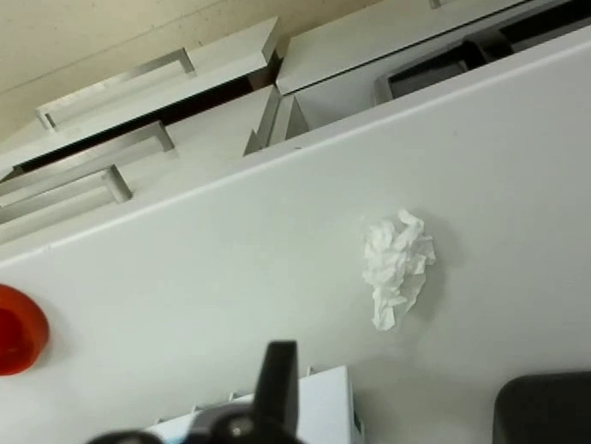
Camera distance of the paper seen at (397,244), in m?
around 0.440 m
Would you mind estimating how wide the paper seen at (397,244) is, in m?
around 0.043 m
